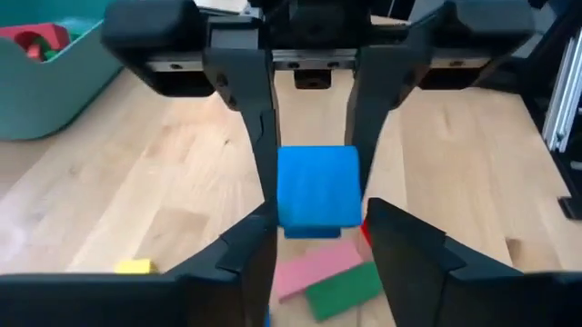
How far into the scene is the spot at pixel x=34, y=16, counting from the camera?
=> Approximately 0.416 m
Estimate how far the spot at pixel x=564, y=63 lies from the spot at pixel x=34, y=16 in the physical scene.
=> Approximately 0.718 m
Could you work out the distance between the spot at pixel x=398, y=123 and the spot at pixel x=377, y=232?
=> Approximately 0.308 m
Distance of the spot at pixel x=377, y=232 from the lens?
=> Approximately 0.095 m
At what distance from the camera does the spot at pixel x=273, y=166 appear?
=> Approximately 0.128 m
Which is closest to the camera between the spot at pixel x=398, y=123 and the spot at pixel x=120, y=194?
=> The spot at pixel x=120, y=194
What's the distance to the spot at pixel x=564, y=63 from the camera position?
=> Approximately 0.368 m
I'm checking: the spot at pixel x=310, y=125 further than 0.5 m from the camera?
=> No
